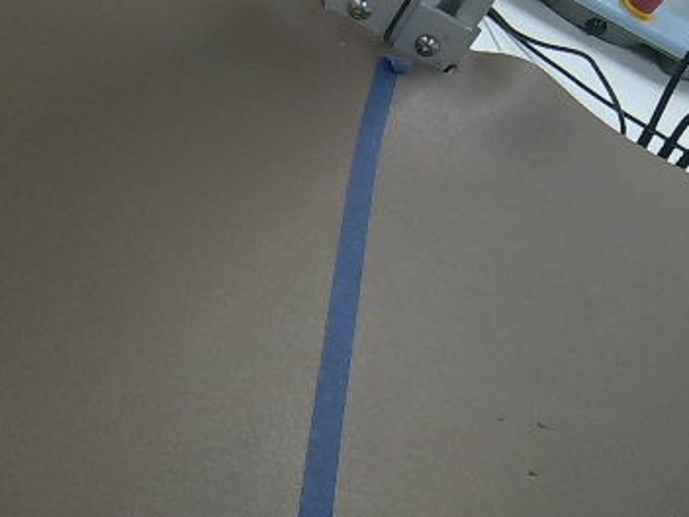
[request] At what distance from the camera does the spot at [652, 2] appear?
1) 2632 mm 2) 740 mm 3) 1395 mm
[reply] 2
[request] Report the depth value at the spot at [24, 210].
1) 268 mm 2) 174 mm
[reply] 1
[request] Is the spot at [390, 237] more than 500 mm from where the picture was taken?
1) No 2) Yes
[reply] 1
[request] Say the depth of the spot at [601, 425].
1) 73 mm 2) 323 mm 3) 154 mm
[reply] 2
[request] what is distance of the spot at [525, 514] to the camera
1) 149 mm 2) 282 mm 3) 533 mm
[reply] 2
[request] How much distance lies between the spot at [361, 185] and the spot at [601, 425], point to point?
1) 126 mm 2) 66 mm
[reply] 1
[request] Now find how far the spot at [51, 20] is from the spot at [525, 514].
1) 126 mm 2) 227 mm 3) 407 mm
[reply] 2
[request] Give me the range from the camera to the spot at [361, 185].
1) 112 mm 2) 64 mm 3) 196 mm 4) 343 mm
[reply] 4
